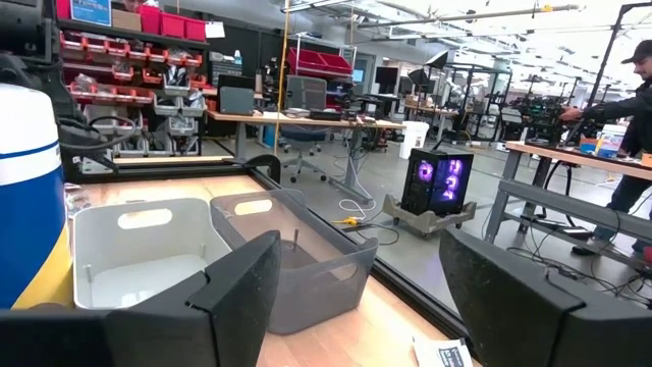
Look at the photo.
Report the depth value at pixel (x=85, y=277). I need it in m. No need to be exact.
0.4 metres.
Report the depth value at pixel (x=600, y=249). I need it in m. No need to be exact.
2.0 metres.
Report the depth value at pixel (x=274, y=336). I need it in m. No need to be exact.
0.3 metres.
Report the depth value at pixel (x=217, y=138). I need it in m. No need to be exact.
3.5 metres.
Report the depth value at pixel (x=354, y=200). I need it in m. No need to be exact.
2.8 metres.
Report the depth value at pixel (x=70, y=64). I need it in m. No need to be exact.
1.6 metres.
